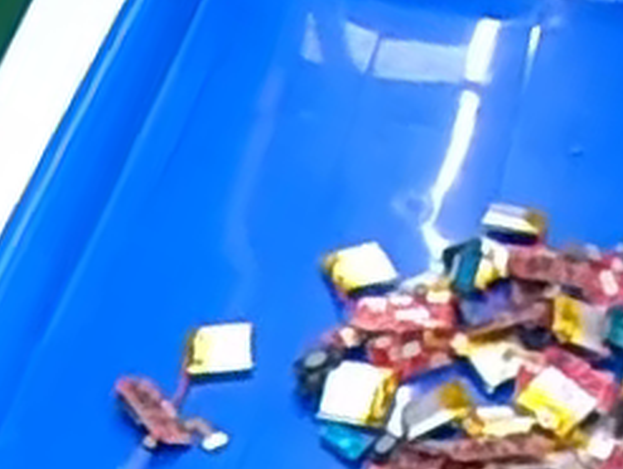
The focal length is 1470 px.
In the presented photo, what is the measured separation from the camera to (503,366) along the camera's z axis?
45.9 centimetres

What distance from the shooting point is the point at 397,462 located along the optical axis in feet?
1.404

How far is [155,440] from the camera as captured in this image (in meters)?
0.445

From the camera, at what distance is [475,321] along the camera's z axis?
19.12 inches

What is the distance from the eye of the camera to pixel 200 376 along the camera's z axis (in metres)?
0.466

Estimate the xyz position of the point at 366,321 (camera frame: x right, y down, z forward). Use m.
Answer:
(0.018, 0.028, 0.466)

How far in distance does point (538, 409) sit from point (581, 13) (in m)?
0.236

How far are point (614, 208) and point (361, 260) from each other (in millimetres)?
94

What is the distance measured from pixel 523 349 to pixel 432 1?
0.706ft

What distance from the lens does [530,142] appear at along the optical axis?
0.553 m

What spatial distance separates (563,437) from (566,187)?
125 mm

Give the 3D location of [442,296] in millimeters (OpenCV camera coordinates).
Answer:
(42, 20, 472)

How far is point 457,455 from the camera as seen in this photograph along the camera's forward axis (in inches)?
16.35

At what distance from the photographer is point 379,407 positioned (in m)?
0.453

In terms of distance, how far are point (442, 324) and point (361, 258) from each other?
0.047 meters

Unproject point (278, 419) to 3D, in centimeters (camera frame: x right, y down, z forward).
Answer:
(-1.0, 5.8, 45.7)

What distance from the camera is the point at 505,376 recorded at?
0.459m
